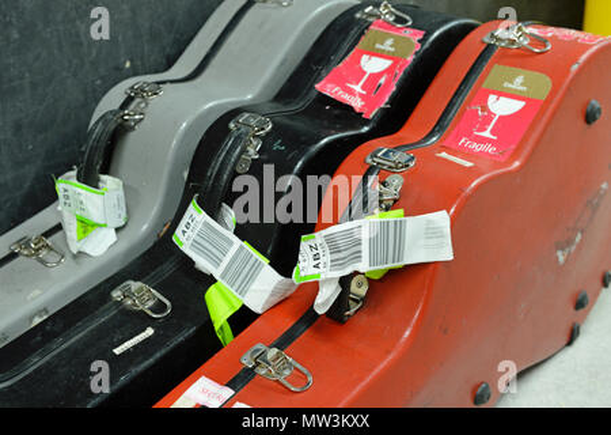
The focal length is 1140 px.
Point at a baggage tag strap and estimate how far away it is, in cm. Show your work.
Location: (231, 261)
Endpoints: (181, 220), (281, 299)
Size in pixels = √((281 - 181)² + (299 - 220)²) = 127 px
True size ≈ 14.5 cm
Distance from the camera = focal length × true size / size in pixels = 1140 × 14.5 / 127 = 130.2 cm
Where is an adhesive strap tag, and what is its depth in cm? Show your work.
Location: (374, 246)
Endpoints: (299, 260), (450, 233)
Size in pixels = √((450 - 299)² + (260 - 233)²) = 153 px
True size ≈ 16.0 cm
Distance from the camera = focal length × true size / size in pixels = 1140 × 16.0 / 153 = 119.2 cm
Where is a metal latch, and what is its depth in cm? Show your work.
Location: (274, 366)
Endpoints: (246, 352), (311, 384)
Size in pixels = √((311 - 246)² + (384 - 352)²) = 72 px
True size ≈ 7.5 cm
Distance from the camera = focal length × true size / size in pixels = 1140 × 7.5 / 72 = 118.8 cm
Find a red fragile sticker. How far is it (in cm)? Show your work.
Location: (372, 68)
Endpoints: (340, 101), (412, 29)
Size in pixels = √((412 - 340)² + (101 - 29)²) = 102 px
True size ≈ 12.7 cm
Distance from the camera = focal length × true size / size in pixels = 1140 × 12.7 / 102 = 141.9 cm
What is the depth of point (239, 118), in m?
1.376
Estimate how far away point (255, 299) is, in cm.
126.4
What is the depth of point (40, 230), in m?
1.477
